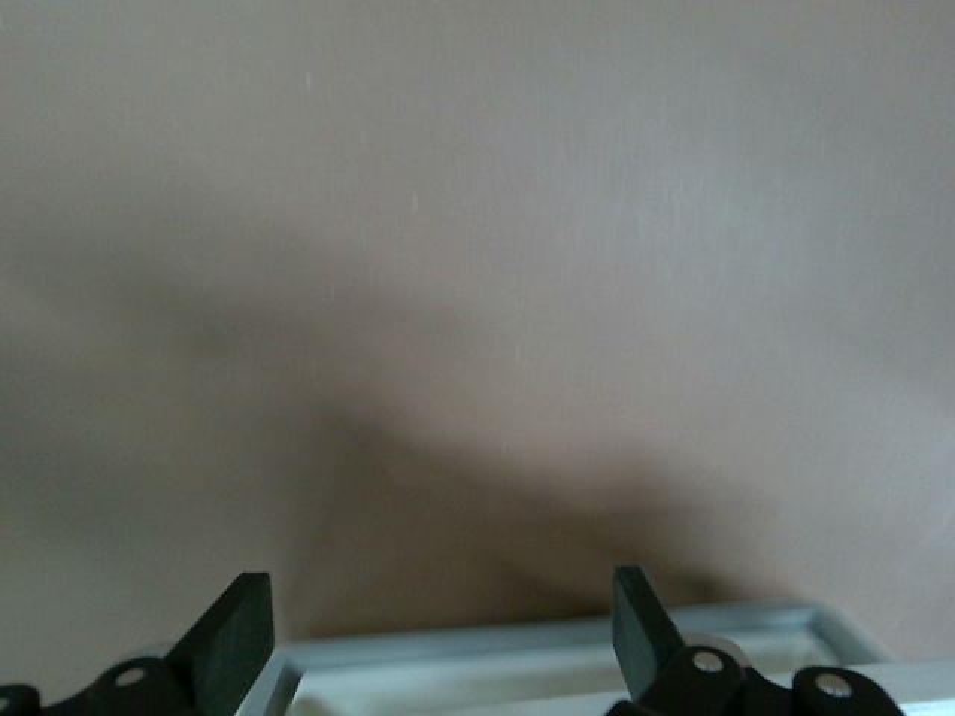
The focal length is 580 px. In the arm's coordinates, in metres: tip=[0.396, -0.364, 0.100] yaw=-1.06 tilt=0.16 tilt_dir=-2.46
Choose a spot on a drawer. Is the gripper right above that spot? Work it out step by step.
Drawer: at (567, 657)
Where the gripper would land: (453, 442)
Offset right in the picture: about 0.051 m
Offset up in the picture: about -0.096 m
Picture right, in the arm's axes = (cos(yaw), sin(yaw)) = (cos(-1.06), sin(-1.06)) = (0.489, -0.872)
Picture up, in the arm's axes = (-sin(yaw), cos(yaw)) = (0.872, 0.489)
Move = offset right * picture right + offset up * picture up = 0.051 * (0.489, -0.872) + (-0.096) * (0.872, 0.489) = (-0.059, -0.091) m
New position = tip + move = (0.396, -0.364) + (-0.059, -0.091) = (0.337, -0.455) m
Length of the move = sqrt((-0.059)^2 + (-0.091)^2) = 0.108 m
Lined up (within 0.02 m)? 0.108 >= 0.02, so no
